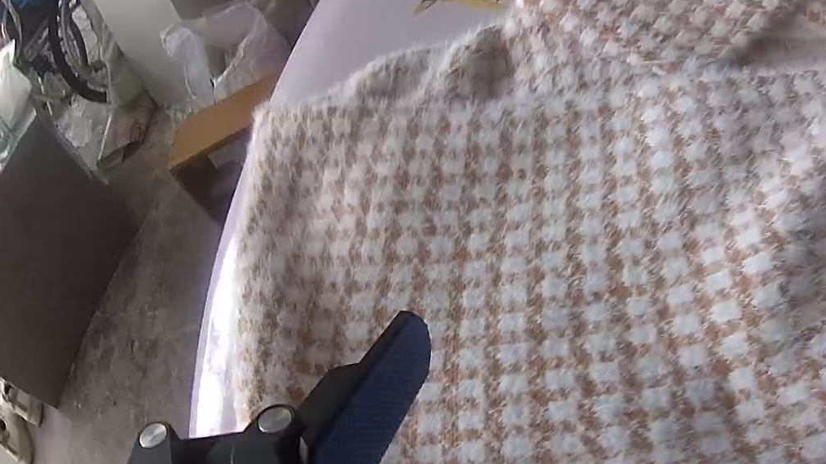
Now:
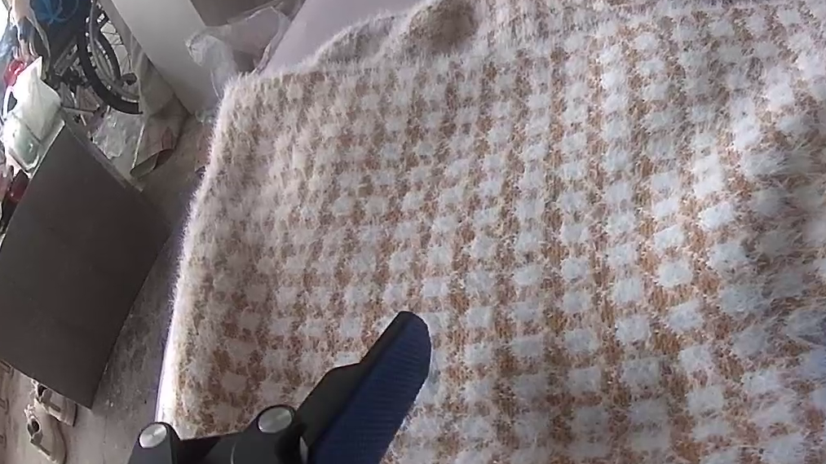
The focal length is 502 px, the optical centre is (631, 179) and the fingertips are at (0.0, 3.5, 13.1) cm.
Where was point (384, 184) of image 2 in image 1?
[447, 224]
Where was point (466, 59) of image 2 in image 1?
[517, 106]
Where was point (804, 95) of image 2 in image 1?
[821, 162]
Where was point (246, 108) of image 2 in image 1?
[287, 139]
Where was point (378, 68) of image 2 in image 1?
[428, 109]
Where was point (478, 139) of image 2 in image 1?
[535, 185]
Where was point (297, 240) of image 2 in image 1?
[361, 277]
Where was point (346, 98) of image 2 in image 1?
[398, 137]
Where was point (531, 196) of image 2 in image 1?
[593, 241]
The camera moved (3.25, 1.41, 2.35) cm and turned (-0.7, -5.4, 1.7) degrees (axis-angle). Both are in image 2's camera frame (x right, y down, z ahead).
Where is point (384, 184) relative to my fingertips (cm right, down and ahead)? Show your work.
Same point in image 1: (447, 224)
Lens distortion: too large to triangulate
Depth by eye: about 14.9 cm
Right of the camera: about -8.0 cm
Down from the camera: about 0.2 cm
Offset = (right, down, depth) - fingertips = (-8.0, 0.2, 14.9) - (0.0, 3.5, 13.1) = (-8.0, -3.3, 1.8) cm
Between the fingers? no
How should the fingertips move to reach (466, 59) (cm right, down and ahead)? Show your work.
Same point in image 1: (517, 106)
Lens distortion: small
With the camera's turn undone = (517, 106) rotated by (0.7, 5.4, -1.7) degrees = (564, 104)
Shift in x = 564 - 466 = 98 px
Pixels from centre = 564 - 631 = -67 px
Depth = (focal length * move right - pixels from centre * move ahead) / shift = (502 * 3.25 - (-67) * 2.35) / 98 = (1631.5 - (-157.45)) / 98 = 1788.95 / 98 = 18.3 cm
Right of the camera: about -6.4 cm
Down from the camera: about -4.7 cm
Offset = (right, down, depth) - fingertips = (-6.4, -4.7, 18.3) - (0.0, 3.5, 13.1) = (-6.4, -8.2, 5.2) cm
Between the fingers? no
